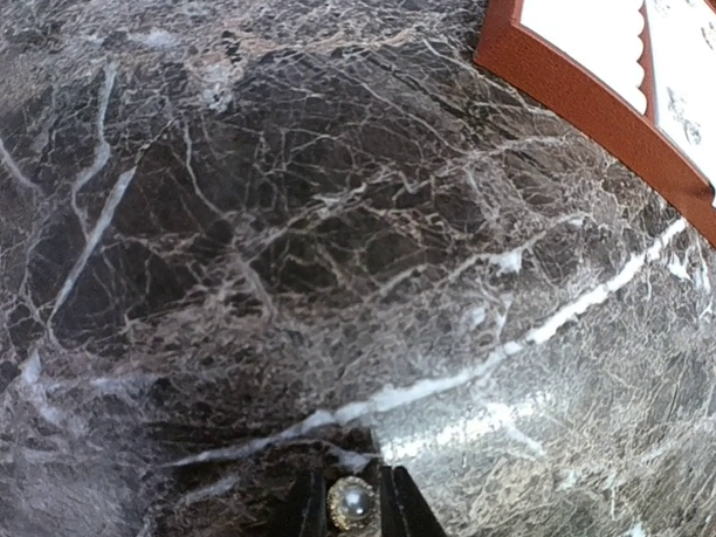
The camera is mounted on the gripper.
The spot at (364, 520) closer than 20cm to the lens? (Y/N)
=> Y
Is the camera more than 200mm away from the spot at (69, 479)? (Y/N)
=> N
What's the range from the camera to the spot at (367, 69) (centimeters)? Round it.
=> Approximately 11cm.
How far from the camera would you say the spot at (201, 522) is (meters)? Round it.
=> I'd say 0.09m.
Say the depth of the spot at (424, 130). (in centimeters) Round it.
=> The camera is 11cm from the spot at (424, 130).
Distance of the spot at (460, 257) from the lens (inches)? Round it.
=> Looks like 4in.
